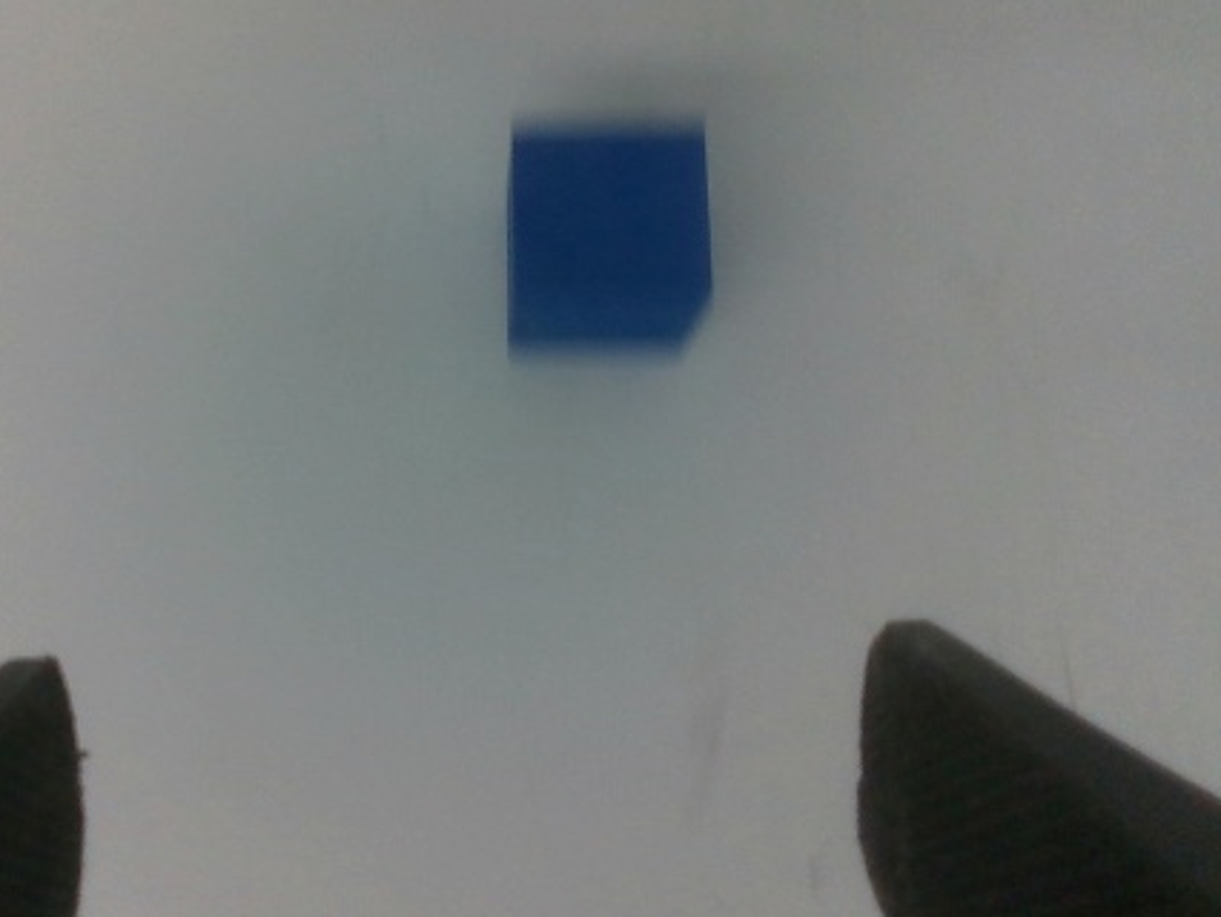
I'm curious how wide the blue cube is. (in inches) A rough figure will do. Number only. 2
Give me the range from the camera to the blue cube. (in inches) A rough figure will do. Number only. 12
